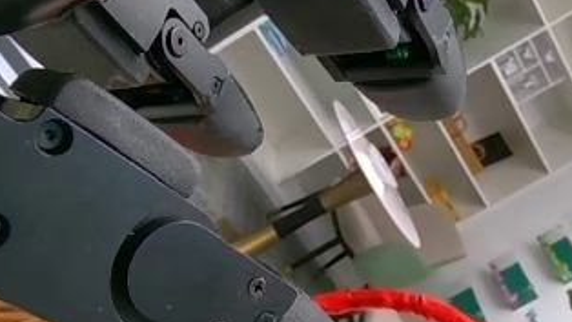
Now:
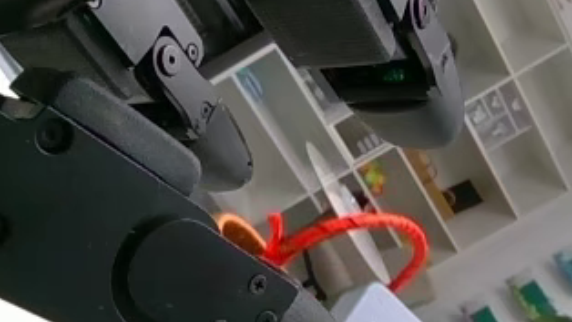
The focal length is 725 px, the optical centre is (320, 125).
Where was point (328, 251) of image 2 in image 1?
[356, 209]
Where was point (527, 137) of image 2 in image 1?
[560, 89]
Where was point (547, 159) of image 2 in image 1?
out of view
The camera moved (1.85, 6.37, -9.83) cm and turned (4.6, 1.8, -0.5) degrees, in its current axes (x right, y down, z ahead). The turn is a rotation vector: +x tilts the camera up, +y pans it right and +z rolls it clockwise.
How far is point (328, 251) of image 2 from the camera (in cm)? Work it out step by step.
Match in image 1: (356, 209)
Lens distortion: small
With the camera's turn undone = (356, 209) rotated by (-4.6, -1.8, 0.5) degrees = (332, 269)
Shift in y = 269 - 251 = 18 px
Pixels from centre = 269 - 125 = 144 px
Depth = (focal length * move down - pixels from centre * move ahead) / shift = (725 * 6.37 - 144 * (-9.83)) / 18 = (4618.25 - (-1415.52)) / 18 = 6033.77 / 18 = 335.2 cm
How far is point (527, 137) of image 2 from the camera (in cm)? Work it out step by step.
Match in image 1: (560, 89)
Lens distortion: small
With the camera's turn undone = (560, 89) rotated by (-4.6, -1.8, 0.5) degrees = (535, 149)
Shift in y = 149 - 137 = 12 px
Pixels from centre = 149 - 125 = 24 px
Depth = (focal length * move down - pixels from centre * move ahead) / shift = (725 * 6.37 - 24 * (-9.83)) / 12 = (4618.25 - (-235.92)) / 12 = 4854.17 / 12 = 404.5 cm
